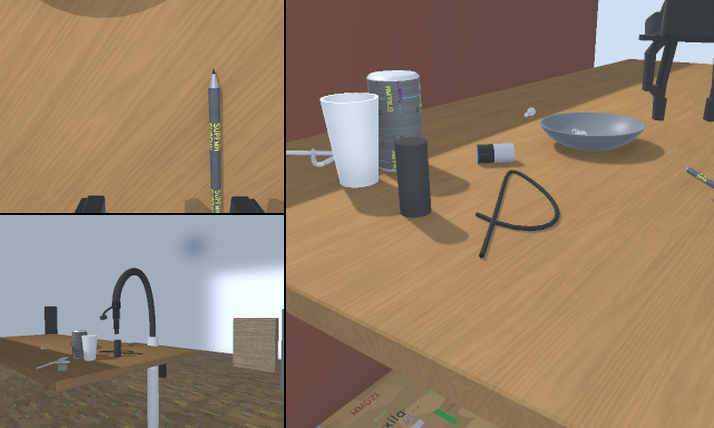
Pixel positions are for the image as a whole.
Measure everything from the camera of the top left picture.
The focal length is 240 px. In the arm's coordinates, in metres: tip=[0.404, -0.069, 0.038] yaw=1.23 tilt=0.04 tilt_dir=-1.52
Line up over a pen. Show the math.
Pen: at (214, 143)
Spot straight below the gripper: (162, 133)
Error right in the picture ~ 0.037 m
Error up in the picture ~ -0.003 m
Picture right, in the arm's axes = (cos(yaw), sin(yaw)) = (cos(1.23), sin(1.23)) = (0.334, 0.942)
Picture up, in the arm's axes = (-sin(yaw), cos(yaw)) = (-0.942, 0.334)
Move = error right * picture right + error up * picture up = 0.037 * (0.334, 0.942) + (-0.003) * (-0.942, 0.334) = (0.015, 0.034) m
Target = tip + move = (0.404, -0.069) + (0.015, 0.034) = (0.419, -0.035) m
Distance to move = sqrt(0.015**2 + 0.034**2) = 0.037 m
Lined up already (within 0.02 m)? 0.037 >= 0.02, so no
